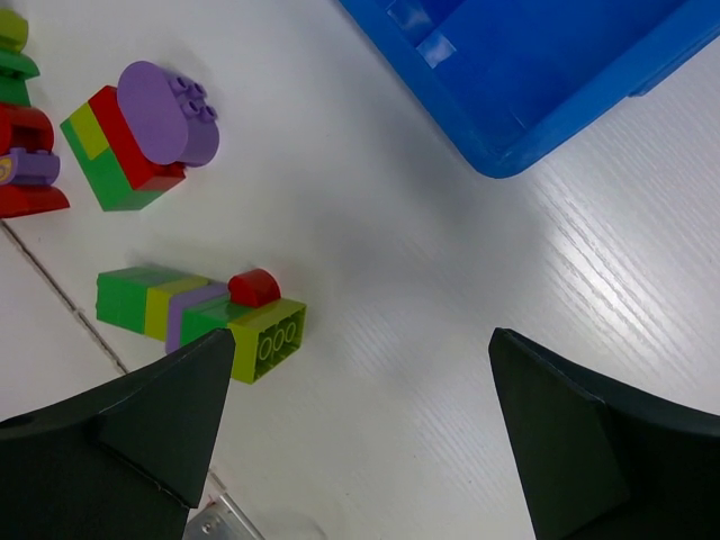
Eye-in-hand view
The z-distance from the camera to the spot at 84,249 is 33.4 centimetres.
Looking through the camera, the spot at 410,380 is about 27.9 centimetres away.
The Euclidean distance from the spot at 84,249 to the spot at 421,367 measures 26.7 centimetres.
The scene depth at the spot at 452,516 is 28.7 centimetres.
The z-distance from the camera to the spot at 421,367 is 27.6 centimetres.
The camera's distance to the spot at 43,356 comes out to 35.8 centimetres.
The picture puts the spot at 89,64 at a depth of 30.6 centimetres.
